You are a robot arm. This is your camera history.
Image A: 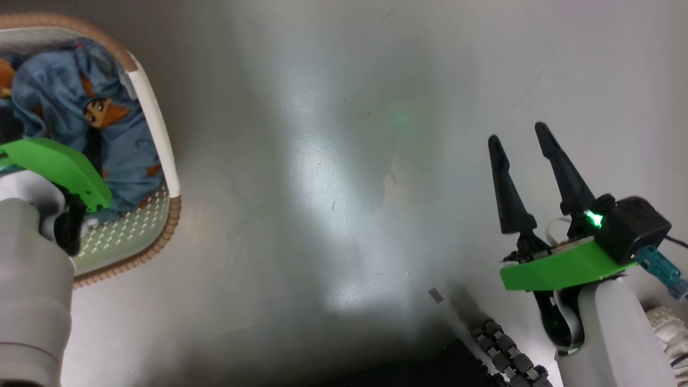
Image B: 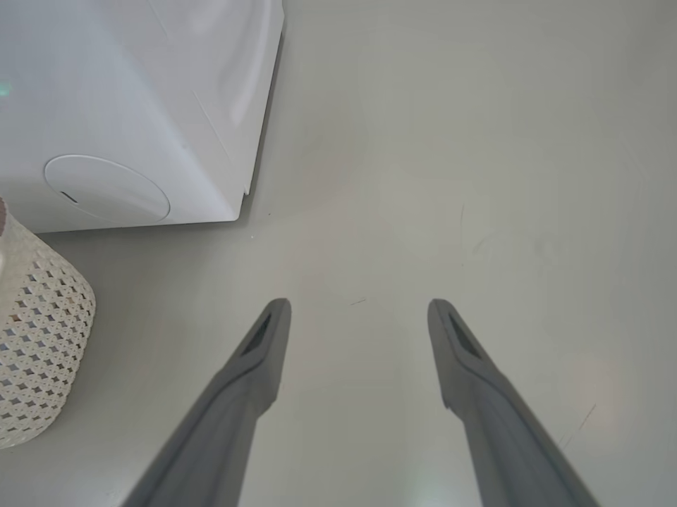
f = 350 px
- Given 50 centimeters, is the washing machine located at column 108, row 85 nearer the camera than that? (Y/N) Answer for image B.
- Y
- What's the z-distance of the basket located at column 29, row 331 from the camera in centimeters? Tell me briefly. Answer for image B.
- Depth: 28.3 centimeters.
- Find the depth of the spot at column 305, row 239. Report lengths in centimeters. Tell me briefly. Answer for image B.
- That's 38.2 centimeters.
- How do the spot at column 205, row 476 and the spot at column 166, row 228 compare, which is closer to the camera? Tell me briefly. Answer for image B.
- I'd say the spot at column 205, row 476.
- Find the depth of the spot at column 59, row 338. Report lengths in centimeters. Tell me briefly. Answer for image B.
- 31.2 centimeters.
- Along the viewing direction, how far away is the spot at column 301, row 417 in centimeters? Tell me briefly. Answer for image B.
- Depth: 29.6 centimeters.
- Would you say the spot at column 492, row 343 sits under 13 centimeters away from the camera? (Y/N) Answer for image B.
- N
